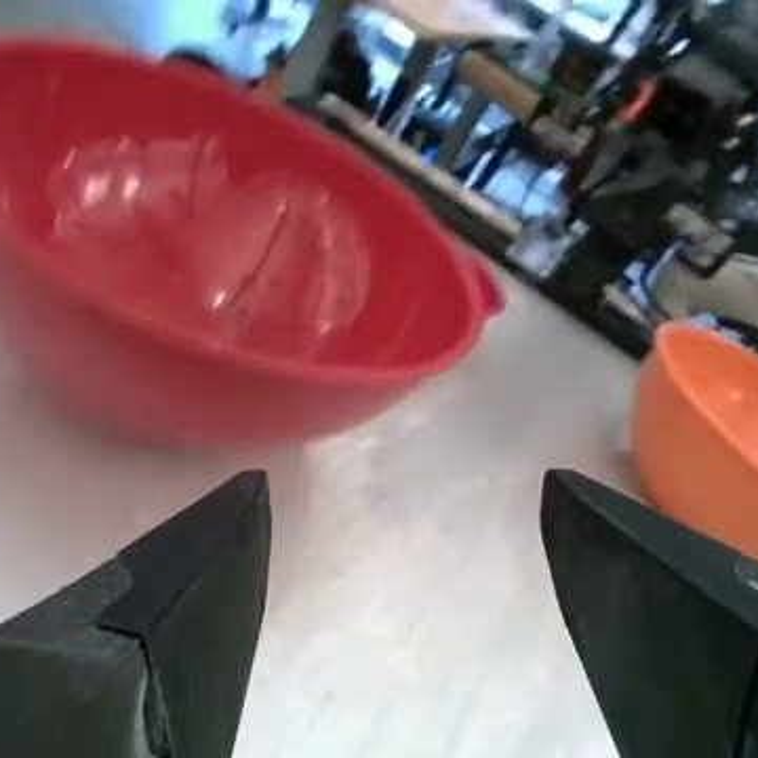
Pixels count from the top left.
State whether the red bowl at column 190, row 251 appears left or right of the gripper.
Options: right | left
left
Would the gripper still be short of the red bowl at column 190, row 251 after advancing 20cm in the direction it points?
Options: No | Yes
Yes
